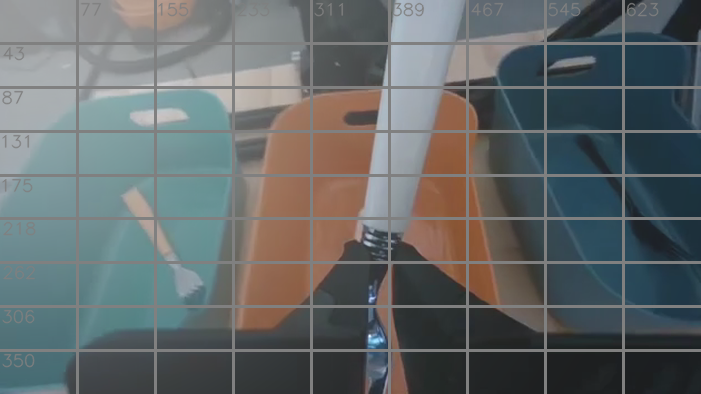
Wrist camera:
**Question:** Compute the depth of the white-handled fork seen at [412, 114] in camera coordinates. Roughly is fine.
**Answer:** roughly 3 inches

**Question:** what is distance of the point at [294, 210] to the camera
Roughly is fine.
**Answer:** roughly 14 inches

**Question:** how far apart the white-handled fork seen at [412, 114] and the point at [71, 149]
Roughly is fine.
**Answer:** roughly 17 inches

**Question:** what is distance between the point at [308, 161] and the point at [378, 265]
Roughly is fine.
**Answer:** roughly 12 inches

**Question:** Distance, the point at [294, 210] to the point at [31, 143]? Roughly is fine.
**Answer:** roughly 83 inches

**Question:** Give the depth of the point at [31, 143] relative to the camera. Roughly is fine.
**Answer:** roughly 70 inches

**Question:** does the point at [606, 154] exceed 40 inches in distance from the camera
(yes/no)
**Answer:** no

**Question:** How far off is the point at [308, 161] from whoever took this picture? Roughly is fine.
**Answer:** roughly 15 inches

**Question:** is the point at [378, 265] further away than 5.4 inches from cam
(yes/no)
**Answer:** no

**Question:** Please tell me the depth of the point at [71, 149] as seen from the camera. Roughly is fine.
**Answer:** roughly 15 inches

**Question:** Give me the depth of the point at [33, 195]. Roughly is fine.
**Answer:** roughly 13 inches

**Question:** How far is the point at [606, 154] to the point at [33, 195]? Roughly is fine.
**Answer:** roughly 24 inches

